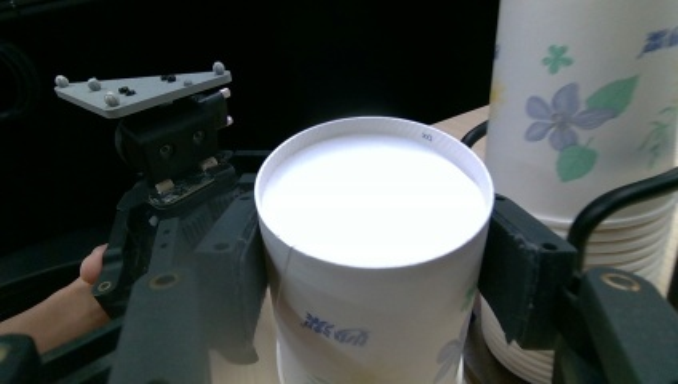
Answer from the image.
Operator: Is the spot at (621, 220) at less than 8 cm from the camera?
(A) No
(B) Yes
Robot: A
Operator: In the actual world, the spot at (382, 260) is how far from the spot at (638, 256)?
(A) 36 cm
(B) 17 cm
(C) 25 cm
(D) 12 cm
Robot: D
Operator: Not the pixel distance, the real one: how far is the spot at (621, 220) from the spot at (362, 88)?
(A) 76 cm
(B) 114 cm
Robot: A
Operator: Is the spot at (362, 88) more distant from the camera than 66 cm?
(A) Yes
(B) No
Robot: A
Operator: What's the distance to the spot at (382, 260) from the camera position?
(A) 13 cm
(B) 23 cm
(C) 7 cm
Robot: C
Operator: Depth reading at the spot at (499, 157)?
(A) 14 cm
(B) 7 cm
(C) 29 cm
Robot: A
